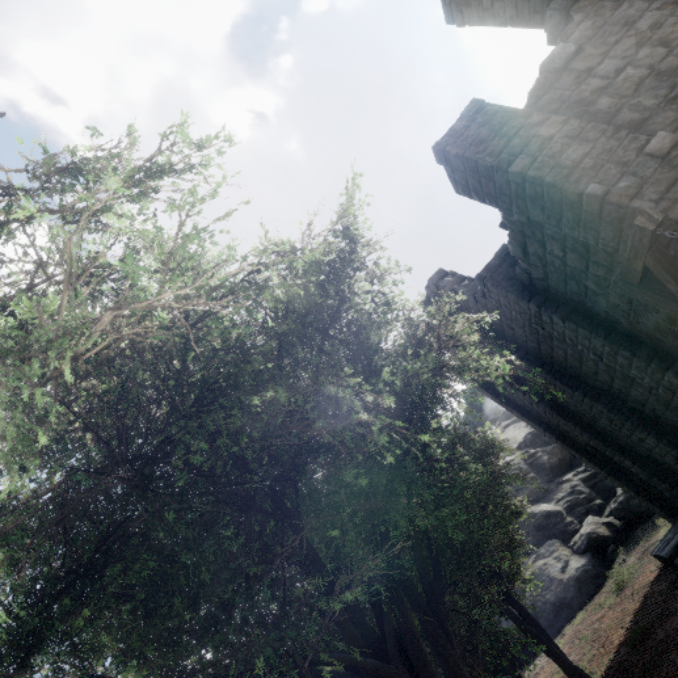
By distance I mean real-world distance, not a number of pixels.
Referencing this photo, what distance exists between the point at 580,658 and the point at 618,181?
67.3ft

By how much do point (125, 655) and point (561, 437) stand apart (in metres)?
23.6

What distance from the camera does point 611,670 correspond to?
15.0m

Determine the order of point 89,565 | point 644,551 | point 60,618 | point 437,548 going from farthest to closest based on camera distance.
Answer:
point 644,551 > point 437,548 > point 89,565 > point 60,618

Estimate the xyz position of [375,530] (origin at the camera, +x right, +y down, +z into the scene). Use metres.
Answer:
(0.51, 2.81, 6.18)

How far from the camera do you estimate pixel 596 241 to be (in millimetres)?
7678

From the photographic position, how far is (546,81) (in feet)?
27.7

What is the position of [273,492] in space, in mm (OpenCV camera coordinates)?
(-713, 1625, 4398)

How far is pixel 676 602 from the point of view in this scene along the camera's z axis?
1491 cm

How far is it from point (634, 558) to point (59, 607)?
95.2ft

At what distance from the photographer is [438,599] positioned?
24.2ft

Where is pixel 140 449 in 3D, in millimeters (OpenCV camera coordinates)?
(-1674, 924, 3417)

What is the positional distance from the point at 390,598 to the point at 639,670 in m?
12.5

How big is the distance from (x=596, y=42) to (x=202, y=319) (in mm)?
9331

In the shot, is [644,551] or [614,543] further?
[614,543]

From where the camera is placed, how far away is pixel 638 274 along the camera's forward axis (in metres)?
5.10

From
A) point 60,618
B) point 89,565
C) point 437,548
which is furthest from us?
point 437,548

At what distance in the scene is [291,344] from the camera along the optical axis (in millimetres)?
6729

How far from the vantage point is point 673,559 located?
16626mm

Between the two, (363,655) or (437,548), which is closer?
(363,655)

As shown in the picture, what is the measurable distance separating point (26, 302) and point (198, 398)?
2231 millimetres

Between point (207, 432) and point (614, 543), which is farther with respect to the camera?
point (614, 543)

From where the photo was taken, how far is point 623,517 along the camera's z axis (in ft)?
87.7
